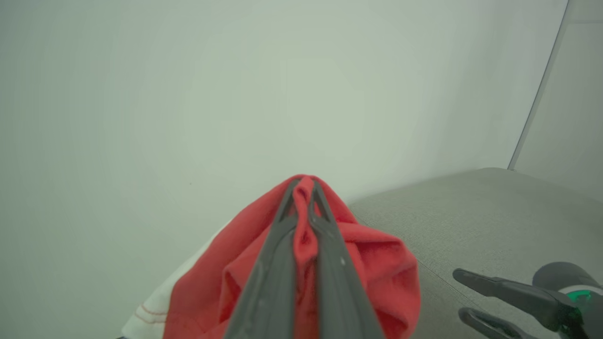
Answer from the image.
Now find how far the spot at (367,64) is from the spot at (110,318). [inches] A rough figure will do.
approx. 33in
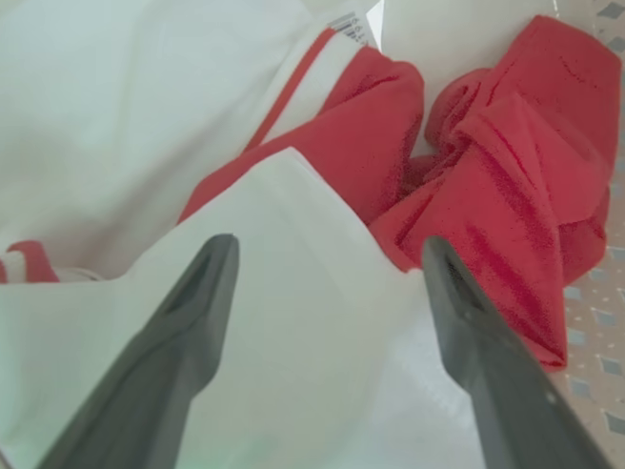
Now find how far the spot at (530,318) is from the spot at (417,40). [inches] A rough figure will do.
approx. 4in
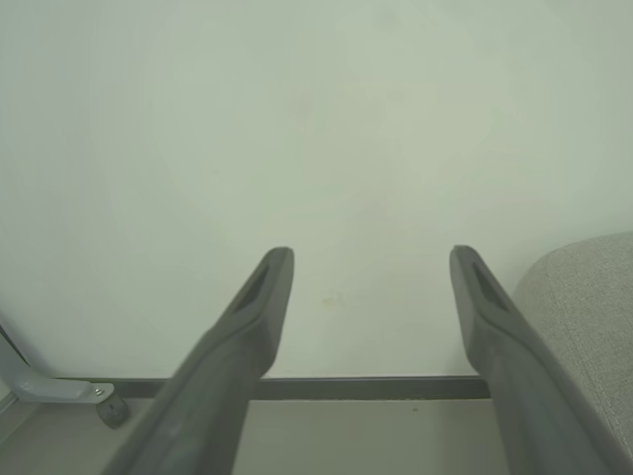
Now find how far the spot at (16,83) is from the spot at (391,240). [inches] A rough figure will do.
approx. 20in
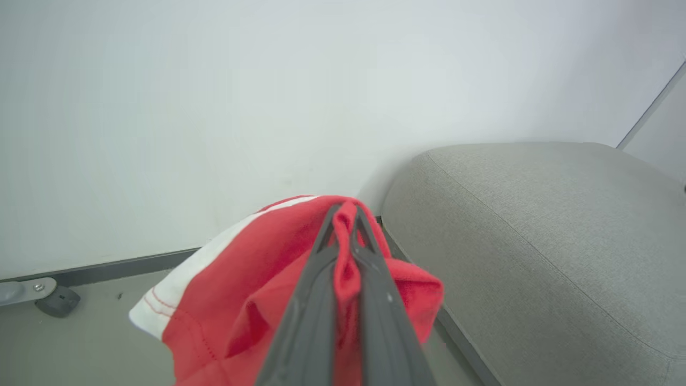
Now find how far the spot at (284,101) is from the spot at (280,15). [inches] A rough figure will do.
approx. 5in
